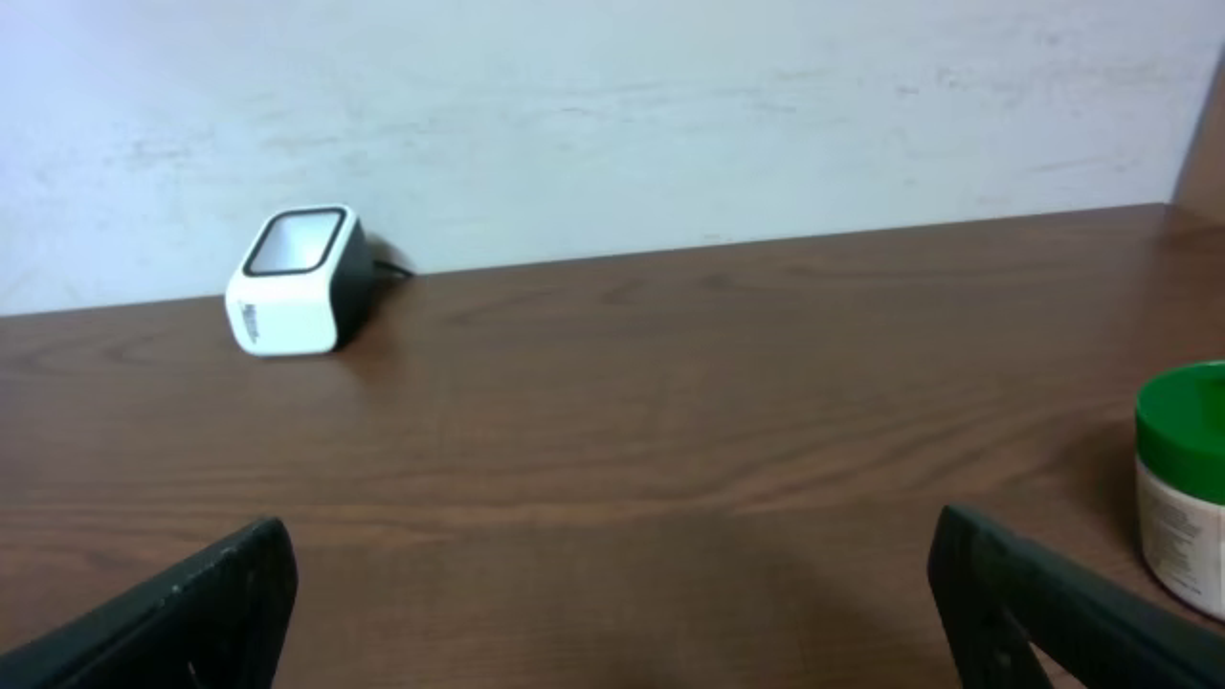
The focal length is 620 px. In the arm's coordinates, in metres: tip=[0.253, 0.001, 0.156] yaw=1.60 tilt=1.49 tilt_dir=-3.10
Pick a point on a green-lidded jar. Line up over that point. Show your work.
Green-lidded jar: at (1180, 404)
Spot straight below the gripper: below the image
Offset right in the image: about 0.217 m
Offset up in the image: about 0.135 m
Image right, in the arm's axes = (cos(yaw), sin(yaw)) = (cos(1.60), sin(1.60)) = (-0.029, 1.000)
Image up, in the arm's axes = (-sin(yaw), cos(yaw)) = (-1.000, -0.029)
Move = offset right * image right + offset up * image up = 0.217 * (-0.029, 1.000) + 0.135 * (-1.000, -0.029) = (-0.141, 0.213) m
Goal = tip + move = (0.253, 0.001) + (-0.141, 0.213) = (0.112, 0.214) m
Distance to move = sqrt((-0.141)^2 + 0.213^2) = 0.255 m
Lined up before the move (within 0.02 m)? 0.255 >= 0.02, so no
